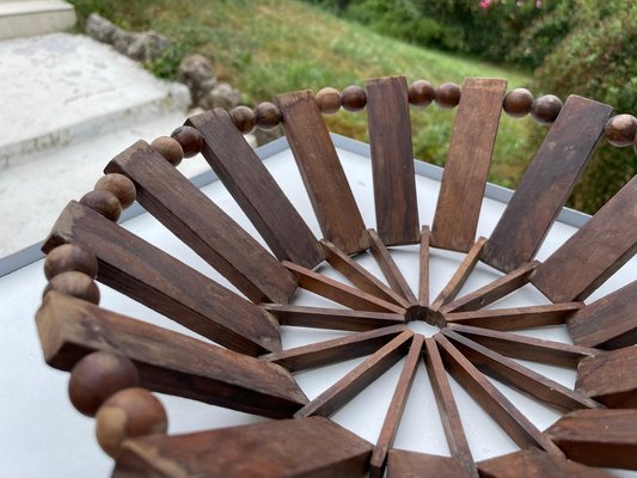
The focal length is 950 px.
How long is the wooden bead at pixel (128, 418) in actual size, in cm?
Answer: 1.7
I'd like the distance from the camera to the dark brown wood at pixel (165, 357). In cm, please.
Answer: 25.6
